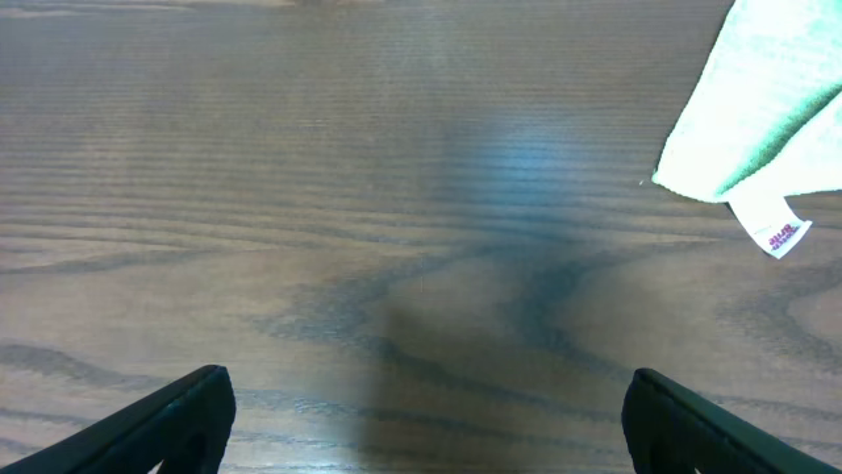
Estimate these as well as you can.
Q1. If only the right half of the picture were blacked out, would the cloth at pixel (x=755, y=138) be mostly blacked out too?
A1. Yes

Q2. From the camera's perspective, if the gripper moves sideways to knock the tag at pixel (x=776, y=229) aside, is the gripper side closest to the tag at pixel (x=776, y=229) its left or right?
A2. Right

